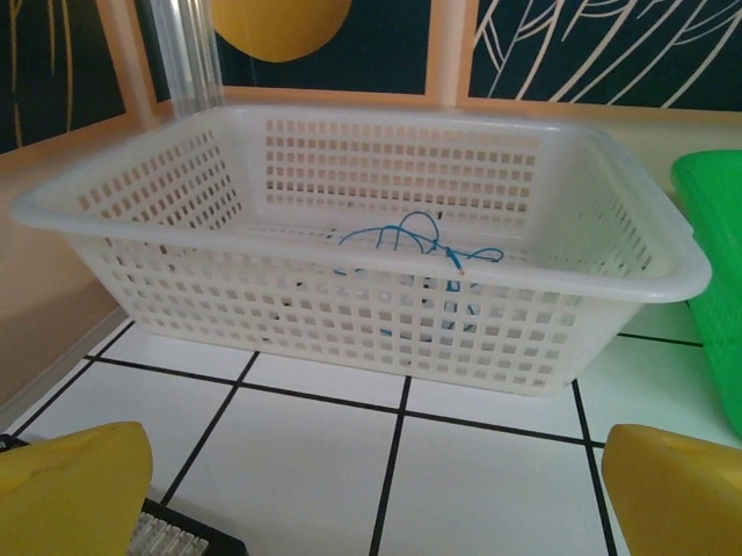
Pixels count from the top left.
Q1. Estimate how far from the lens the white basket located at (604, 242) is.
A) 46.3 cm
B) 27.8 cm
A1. B)

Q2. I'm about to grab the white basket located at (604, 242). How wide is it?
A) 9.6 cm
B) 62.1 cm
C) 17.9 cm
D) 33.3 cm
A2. D)

